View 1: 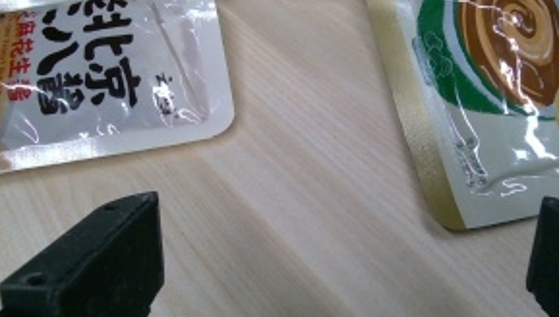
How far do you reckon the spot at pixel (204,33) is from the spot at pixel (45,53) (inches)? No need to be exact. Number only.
2
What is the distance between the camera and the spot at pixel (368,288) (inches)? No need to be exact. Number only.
5
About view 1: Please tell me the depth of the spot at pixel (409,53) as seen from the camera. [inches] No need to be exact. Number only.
6
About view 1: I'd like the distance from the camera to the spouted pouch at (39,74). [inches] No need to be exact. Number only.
6
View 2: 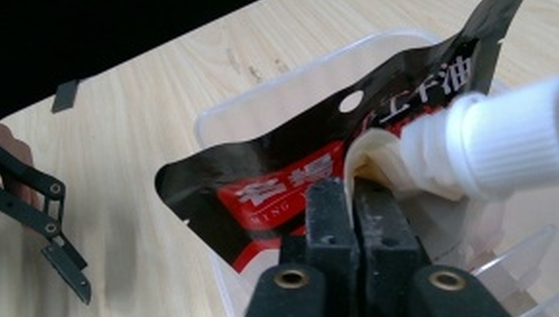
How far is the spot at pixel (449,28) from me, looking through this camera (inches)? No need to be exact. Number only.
14
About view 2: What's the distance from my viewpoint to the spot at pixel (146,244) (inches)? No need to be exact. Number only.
11
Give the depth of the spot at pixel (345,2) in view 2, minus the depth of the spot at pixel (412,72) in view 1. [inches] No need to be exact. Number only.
11
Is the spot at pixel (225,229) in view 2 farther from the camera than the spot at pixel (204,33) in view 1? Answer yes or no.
no
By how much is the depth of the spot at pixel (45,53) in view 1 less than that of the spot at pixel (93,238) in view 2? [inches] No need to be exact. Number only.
6
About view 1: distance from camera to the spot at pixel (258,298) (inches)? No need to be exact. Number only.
5
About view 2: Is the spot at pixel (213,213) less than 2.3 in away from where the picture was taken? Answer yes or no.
no
